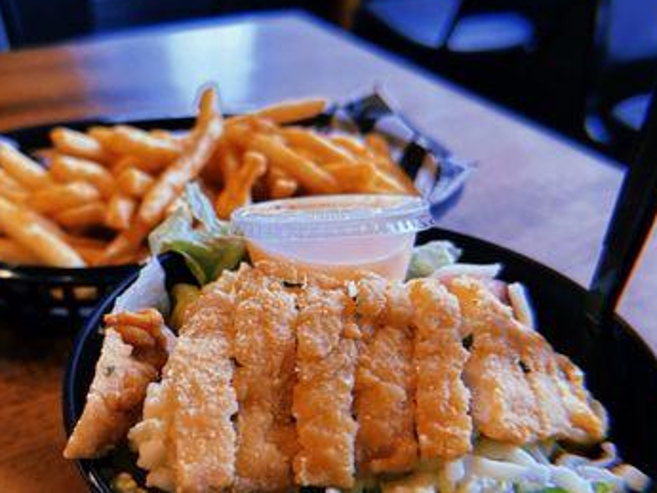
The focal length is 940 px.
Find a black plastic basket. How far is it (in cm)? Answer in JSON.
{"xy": [90, 286], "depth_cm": 38.1}
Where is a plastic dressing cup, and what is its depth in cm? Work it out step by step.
Location: (336, 233)
Opposite edges: (235, 225), (427, 227)
Apparent size = sqrt((427 - 235)^2 + (227 - 225)^2) = 192 px
Real size ≈ 6.8 cm
Distance from the camera = focal length * real size / apparent size = 940 * 6.8 / 192 = 33.3 cm
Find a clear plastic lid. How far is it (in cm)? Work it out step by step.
Location: (334, 217)
Opposite edges: (233, 221), (429, 212)
Apparent size = sqrt((429 - 233)^2 + (221 - 212)^2) = 196 px
Real size ≈ 7.0 cm
Distance from the camera = focal length * real size / apparent size = 940 * 7.0 / 196 = 33.6 cm
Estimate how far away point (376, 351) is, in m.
0.29
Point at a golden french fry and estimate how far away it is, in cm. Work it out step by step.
Location: (172, 179)
Opposite edges: (113, 263), (216, 92)
Apparent size = sqrt((216 - 113)^2 + (263 - 92)^2) = 200 px
Real size ≈ 9.4 cm
Distance from the camera = focal length * real size / apparent size = 940 * 9.4 / 200 = 44.2 cm
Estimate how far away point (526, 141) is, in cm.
57.9
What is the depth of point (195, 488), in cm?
26.3
